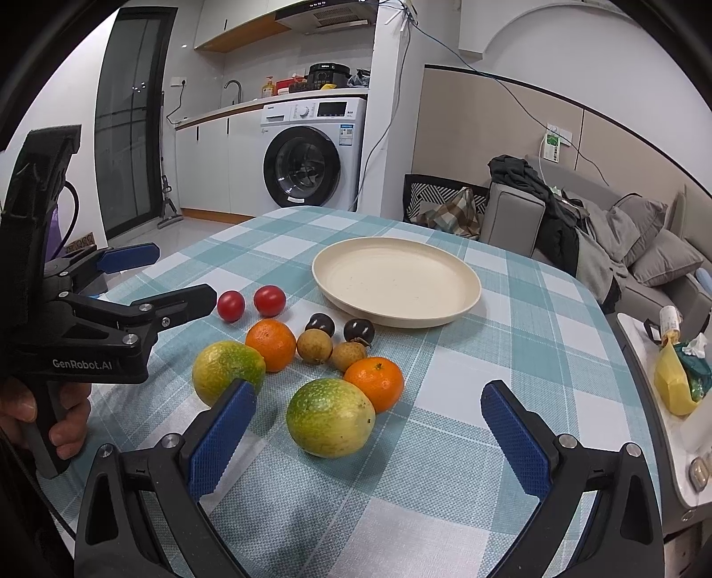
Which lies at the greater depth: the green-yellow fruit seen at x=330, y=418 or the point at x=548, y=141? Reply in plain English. The point at x=548, y=141 is further.
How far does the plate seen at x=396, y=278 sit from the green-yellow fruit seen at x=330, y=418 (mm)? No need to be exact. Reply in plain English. 236 mm
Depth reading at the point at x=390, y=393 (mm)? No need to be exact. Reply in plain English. Around 168 mm.
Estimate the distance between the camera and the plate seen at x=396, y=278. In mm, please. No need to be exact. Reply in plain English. Roughly 337 mm from the viewpoint.
